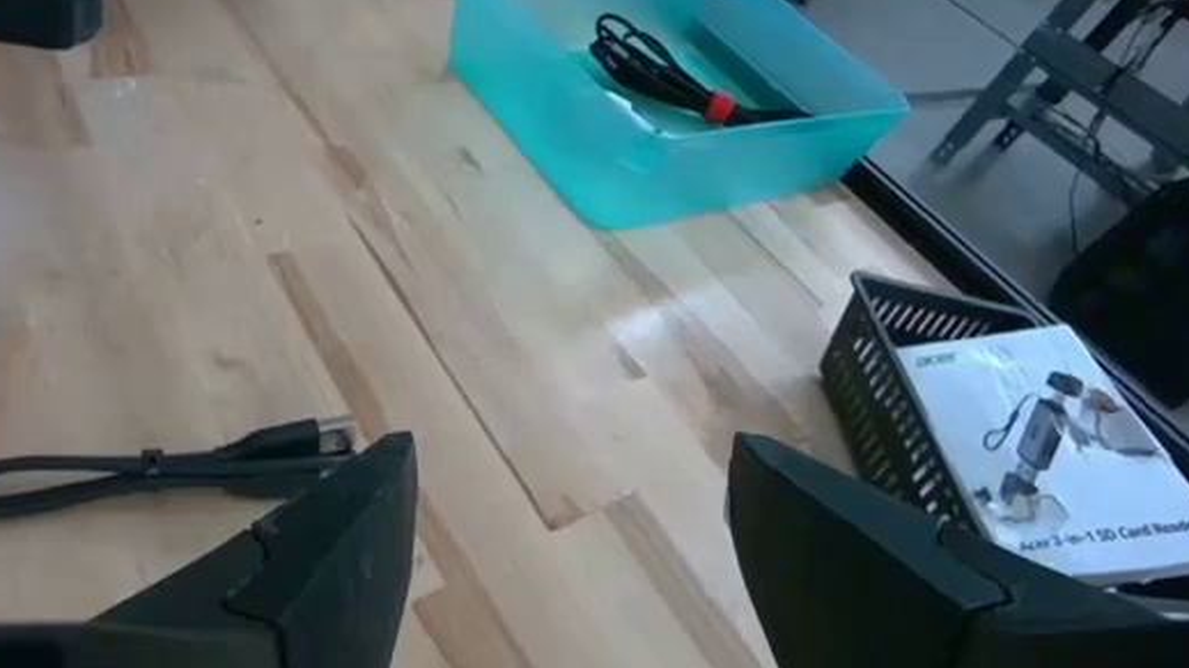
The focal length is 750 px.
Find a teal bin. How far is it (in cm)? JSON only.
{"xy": [641, 166], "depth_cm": 36.0}
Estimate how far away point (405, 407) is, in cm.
28.1
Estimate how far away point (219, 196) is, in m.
0.322
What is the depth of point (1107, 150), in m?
2.716
